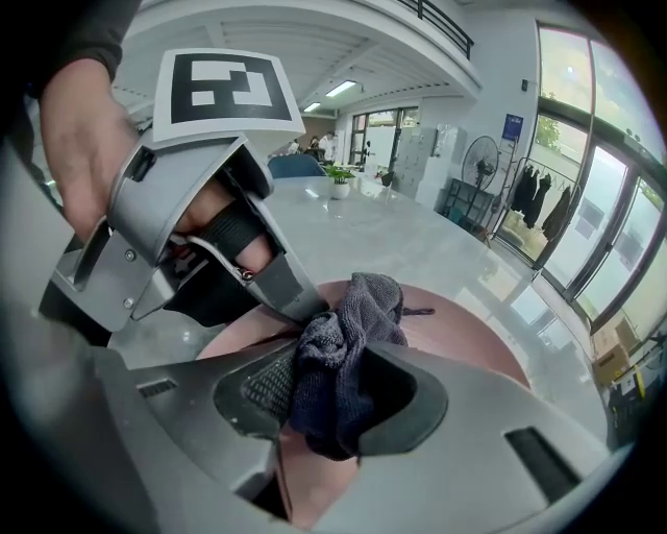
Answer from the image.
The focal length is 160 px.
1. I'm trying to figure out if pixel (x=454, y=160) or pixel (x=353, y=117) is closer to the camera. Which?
pixel (x=454, y=160)
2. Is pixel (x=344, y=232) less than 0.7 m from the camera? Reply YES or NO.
YES.
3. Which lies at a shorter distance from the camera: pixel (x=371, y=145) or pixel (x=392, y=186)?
pixel (x=392, y=186)
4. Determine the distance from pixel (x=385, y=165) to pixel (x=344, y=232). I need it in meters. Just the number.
5.28
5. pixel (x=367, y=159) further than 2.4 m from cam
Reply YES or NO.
YES.
